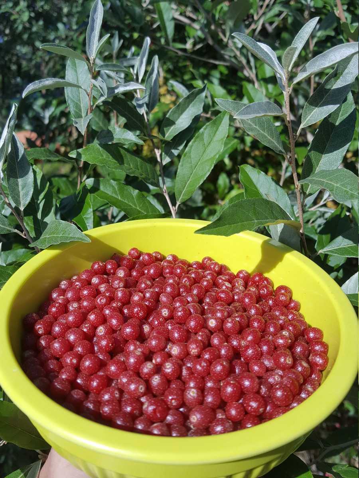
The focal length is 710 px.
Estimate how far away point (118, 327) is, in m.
0.438
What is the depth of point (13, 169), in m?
0.478
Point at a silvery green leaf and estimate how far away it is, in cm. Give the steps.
Position in the image: (200, 157)
Endpoints: (177, 203), (225, 112)
Size in the image = √((225 - 177)² + (203 - 112)²) = 103 px
Physical size ≈ 7.6 cm
Distance = focal length · physical size / size in the image = 710 · 7.6 / 103 = 52.4 cm
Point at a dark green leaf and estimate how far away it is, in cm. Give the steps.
Position in the image: (247, 217)
Endpoints: (196, 232), (285, 210)
Size in the image = √((285 - 196)² + (232 - 210)²) = 92 px
Physical size ≈ 5.4 cm
Distance = focal length · physical size / size in the image = 710 · 5.4 / 92 = 41.7 cm
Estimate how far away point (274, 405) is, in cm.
38.9
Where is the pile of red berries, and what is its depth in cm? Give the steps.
Position in the image: (173, 345)
Endpoints: (24, 336), (326, 355)
Size in the image = √((326 - 24)² + (355 - 336)²) = 303 px
Physical size ≈ 18.1 cm
Distance = focal length · physical size / size in the image = 710 · 18.1 / 303 = 42.4 cm
